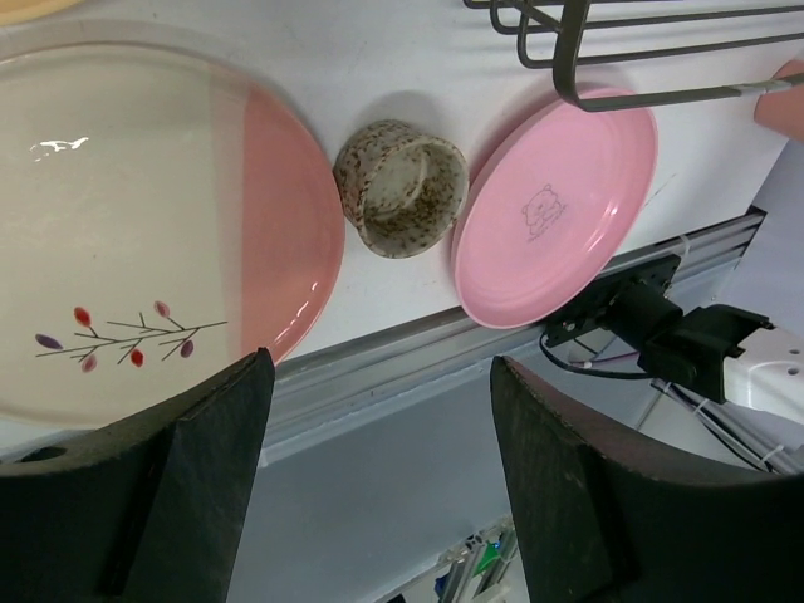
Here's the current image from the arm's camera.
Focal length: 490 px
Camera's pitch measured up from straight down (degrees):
50 deg
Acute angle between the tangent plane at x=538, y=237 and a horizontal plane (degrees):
1 deg
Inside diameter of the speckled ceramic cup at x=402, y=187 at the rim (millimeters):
66 millimetres
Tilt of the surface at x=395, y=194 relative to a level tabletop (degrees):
1 deg
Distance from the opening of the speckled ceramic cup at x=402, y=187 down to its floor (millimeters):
33 millimetres
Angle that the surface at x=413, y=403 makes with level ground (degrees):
0 deg
